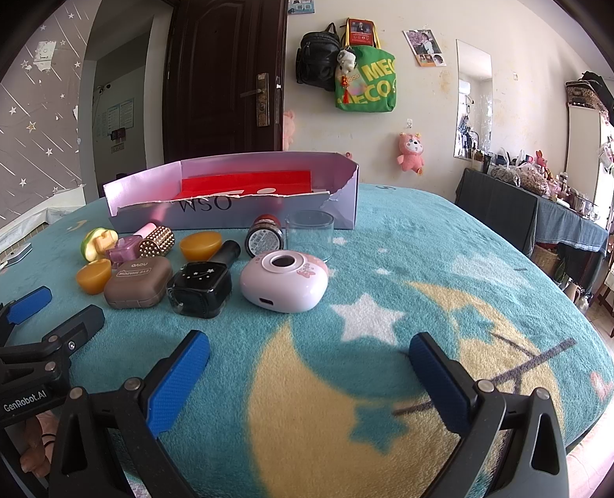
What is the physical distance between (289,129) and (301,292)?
128.8cm

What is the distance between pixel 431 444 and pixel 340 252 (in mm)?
164

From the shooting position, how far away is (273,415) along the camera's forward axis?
0.077 meters

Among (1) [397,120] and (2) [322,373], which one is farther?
(1) [397,120]

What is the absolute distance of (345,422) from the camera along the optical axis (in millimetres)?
75

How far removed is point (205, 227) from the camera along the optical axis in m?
0.251

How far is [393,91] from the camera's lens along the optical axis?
99.7 cm

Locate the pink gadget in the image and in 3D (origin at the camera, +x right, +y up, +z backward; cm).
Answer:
[284,283], at (-1.2, -1.8, -12.6)

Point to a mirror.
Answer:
(474, 100)

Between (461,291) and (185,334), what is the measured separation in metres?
0.186

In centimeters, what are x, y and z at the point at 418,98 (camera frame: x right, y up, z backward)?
(65.2, 91.3, -111.6)

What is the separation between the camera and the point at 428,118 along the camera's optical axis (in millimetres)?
1165

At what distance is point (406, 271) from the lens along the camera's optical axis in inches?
6.97

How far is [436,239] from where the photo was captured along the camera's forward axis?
237 mm

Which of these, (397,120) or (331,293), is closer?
(331,293)

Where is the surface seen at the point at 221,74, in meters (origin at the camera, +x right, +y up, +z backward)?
(-0.423, 0.883, -0.910)

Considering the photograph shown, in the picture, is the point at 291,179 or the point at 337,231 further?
the point at 291,179

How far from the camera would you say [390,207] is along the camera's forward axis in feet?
1.127

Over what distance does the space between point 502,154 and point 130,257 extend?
6.185 ft

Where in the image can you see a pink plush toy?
[411, 151]
